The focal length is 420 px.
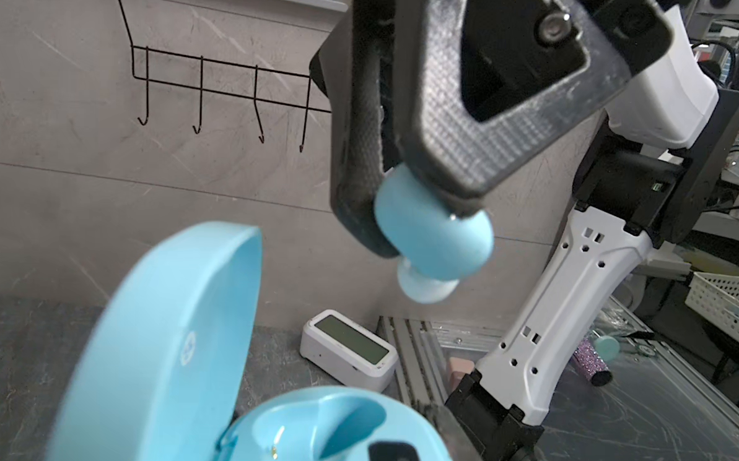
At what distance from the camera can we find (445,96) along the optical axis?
0.070 metres

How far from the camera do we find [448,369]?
0.674 meters

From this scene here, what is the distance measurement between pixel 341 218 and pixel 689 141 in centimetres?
39.7

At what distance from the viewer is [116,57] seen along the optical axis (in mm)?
535

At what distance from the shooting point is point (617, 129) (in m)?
0.365

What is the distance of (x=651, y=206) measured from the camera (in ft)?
1.234

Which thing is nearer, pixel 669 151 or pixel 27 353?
pixel 669 151

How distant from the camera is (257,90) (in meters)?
0.574

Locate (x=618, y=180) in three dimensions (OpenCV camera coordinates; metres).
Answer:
(0.225, -0.044, 0.397)

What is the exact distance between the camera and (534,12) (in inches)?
3.95

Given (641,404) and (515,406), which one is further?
(641,404)

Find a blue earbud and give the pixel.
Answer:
(434, 242)

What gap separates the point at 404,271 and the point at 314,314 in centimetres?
68.1

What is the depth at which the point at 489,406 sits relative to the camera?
1.357ft

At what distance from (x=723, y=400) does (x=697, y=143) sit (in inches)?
24.71

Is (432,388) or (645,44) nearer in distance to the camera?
(645,44)

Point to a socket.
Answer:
(290, 433)

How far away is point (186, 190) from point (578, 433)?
2.182ft

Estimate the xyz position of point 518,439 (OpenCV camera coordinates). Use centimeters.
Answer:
(13.4, 17.7, 40.3)
